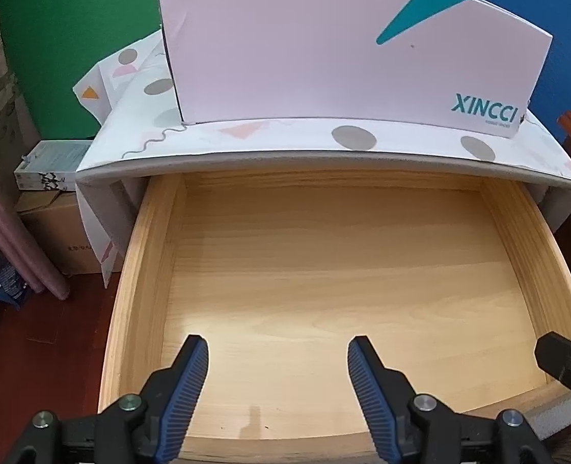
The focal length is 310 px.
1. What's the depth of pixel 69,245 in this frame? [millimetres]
Around 578 millimetres.
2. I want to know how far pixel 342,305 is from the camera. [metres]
Around 0.292 metres.
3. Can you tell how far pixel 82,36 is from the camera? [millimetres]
Around 424 millimetres.
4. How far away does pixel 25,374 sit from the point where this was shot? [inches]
Around 19.8 inches.
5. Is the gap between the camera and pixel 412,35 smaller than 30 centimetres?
Yes.
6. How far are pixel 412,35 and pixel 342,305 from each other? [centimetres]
Around 24.2 centimetres.
